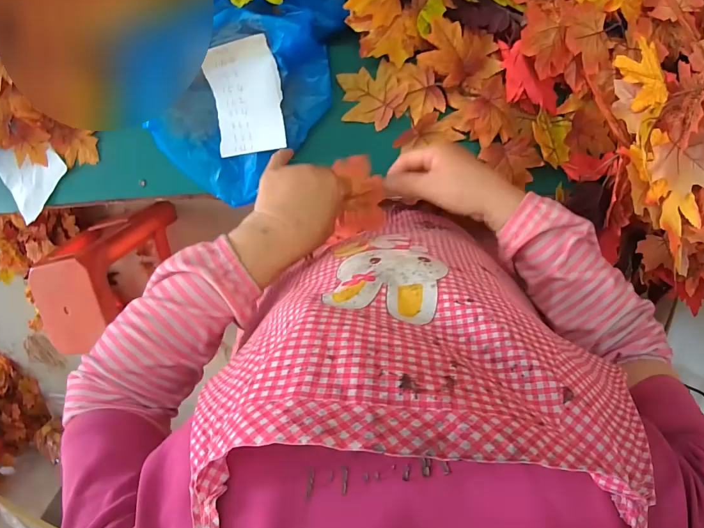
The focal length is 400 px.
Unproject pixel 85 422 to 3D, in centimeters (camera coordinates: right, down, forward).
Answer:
(-20.0, 12.1, 22.9)

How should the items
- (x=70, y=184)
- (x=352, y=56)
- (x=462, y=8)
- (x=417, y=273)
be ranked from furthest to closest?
(x=70, y=184), (x=352, y=56), (x=462, y=8), (x=417, y=273)

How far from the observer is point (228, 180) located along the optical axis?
1.558 feet

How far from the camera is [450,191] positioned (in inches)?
13.46

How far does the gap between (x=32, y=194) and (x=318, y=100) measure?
0.51 m

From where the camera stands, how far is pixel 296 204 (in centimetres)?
32.4

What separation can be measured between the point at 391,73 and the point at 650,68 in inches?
11.88

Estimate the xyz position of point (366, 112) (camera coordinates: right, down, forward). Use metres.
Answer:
(0.017, -0.185, 0.457)

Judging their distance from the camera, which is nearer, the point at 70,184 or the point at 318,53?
the point at 318,53

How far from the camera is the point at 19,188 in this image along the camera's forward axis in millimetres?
514

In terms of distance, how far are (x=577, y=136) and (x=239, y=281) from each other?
0.46 m

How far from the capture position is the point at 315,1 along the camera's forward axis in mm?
359

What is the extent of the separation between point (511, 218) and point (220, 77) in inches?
13.91

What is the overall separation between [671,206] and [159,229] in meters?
1.27

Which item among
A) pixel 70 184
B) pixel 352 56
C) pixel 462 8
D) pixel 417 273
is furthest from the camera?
pixel 70 184

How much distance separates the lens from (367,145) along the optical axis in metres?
0.47

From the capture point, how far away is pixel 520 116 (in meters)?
0.44

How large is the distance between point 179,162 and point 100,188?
0.575 ft

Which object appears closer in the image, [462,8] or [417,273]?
[417,273]

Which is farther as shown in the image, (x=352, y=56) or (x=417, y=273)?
(x=352, y=56)

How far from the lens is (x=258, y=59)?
39.0cm

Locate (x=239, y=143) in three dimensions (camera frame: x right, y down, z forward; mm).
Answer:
(-138, -145, 451)

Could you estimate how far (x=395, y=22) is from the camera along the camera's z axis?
0.38 meters
